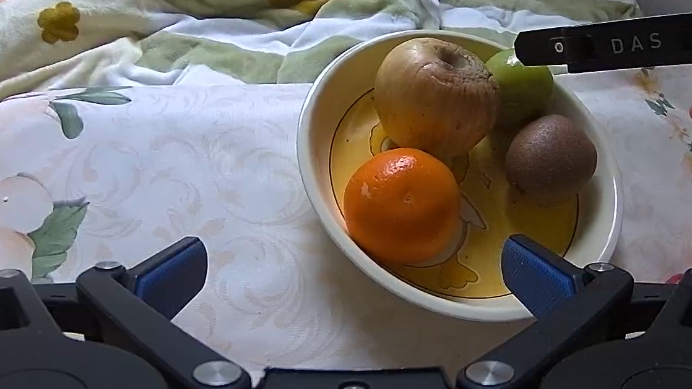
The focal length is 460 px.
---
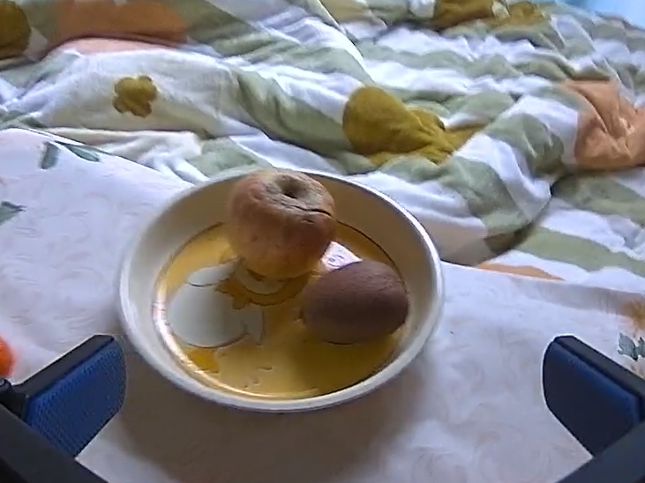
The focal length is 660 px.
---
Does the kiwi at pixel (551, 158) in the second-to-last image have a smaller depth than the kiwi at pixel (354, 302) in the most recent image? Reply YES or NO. YES
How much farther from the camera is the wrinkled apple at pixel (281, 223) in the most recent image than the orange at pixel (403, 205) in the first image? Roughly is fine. 7 inches
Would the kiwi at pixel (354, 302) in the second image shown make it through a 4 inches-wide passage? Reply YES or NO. YES
